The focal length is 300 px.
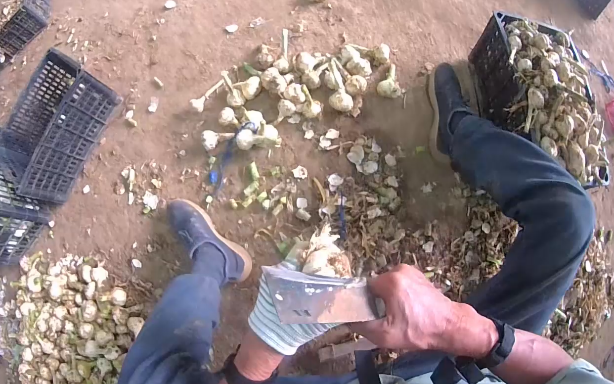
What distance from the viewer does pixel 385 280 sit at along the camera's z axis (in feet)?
0.939

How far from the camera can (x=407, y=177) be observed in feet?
2.471

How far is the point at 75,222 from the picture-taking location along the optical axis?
0.801 m

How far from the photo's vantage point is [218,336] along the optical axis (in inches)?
20.97

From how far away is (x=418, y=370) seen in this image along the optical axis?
40.6 cm

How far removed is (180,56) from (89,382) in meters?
1.056

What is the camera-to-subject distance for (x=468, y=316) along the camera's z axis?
0.270m

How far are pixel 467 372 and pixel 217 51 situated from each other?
3.264 ft

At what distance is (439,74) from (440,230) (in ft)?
1.342

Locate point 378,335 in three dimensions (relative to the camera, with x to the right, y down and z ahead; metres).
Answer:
(0.072, 0.135, 0.262)

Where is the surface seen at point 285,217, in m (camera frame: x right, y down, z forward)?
(-0.052, 0.063, 0.746)

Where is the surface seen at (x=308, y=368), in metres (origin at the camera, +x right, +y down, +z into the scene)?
(0.017, 0.453, 0.687)

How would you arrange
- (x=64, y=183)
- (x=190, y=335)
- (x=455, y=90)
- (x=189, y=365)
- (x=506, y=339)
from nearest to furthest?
(x=506, y=339) → (x=189, y=365) → (x=190, y=335) → (x=455, y=90) → (x=64, y=183)

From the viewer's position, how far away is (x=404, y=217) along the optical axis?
72.0 cm

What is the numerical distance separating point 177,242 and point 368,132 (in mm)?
595

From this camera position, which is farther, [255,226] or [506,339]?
[255,226]

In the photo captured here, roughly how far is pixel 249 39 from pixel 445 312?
2.967 ft

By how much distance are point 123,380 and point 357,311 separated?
0.330 metres

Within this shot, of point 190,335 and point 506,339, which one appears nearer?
point 506,339

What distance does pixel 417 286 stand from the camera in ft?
0.921

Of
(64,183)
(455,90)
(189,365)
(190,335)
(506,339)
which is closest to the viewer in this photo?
(506,339)

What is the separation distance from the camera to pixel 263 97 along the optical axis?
814 mm

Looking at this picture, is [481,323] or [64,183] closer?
[481,323]
